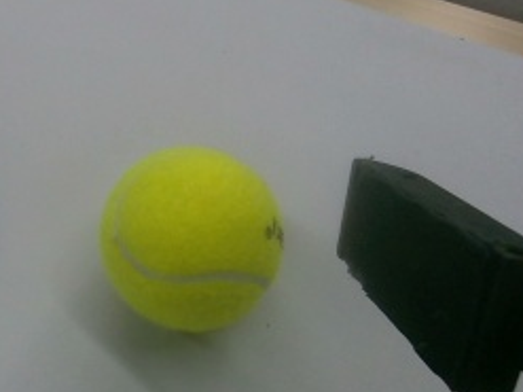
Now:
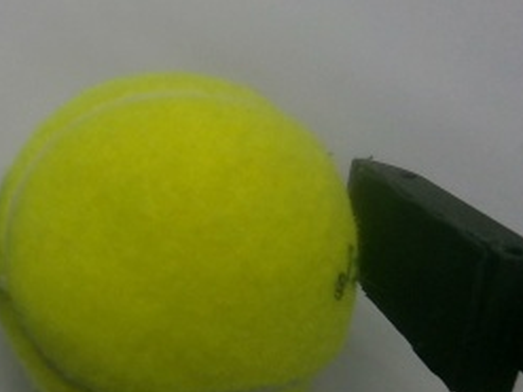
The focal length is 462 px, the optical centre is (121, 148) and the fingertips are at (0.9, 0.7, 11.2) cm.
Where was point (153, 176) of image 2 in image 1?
[186, 178]
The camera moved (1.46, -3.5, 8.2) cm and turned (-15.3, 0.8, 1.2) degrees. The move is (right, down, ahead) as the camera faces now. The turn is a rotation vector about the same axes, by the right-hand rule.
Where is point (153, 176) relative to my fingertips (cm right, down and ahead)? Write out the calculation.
Same point in image 1: (186, 178)
Lens distortion: small
Without the rotation = (186, 178) rotated by (15.3, -0.8, -1.2) degrees = (180, 52)
Disparity in y = 52 - 176 = -124 px
Pixels from centre = 52 - 148 = -96 px
Depth = (focal length * move down - pixels from centre * move ahead) / disparity = (462 * (-3.5) - (-96) * 8.2) / (-124) = (-1617 - (-787.2)) / (-124) = -829.8 / (-124) = 6.7 cm
Right of the camera = (x - centre x) * depth / focal length = (153 - 121) * 6.7 / 462 = 0.5 cm
Down from the camera = (y - centre y) * depth / focal length = (176 - 148) * 6.7 / 462 = 0.4 cm
From the fingertips = (right, down, depth) - fingertips = (0.5, 0.4, 6.7) - (0.9, 0.7, 11.2) = (-0.4, -0.3, -4.5) cm
Between the fingers? maybe
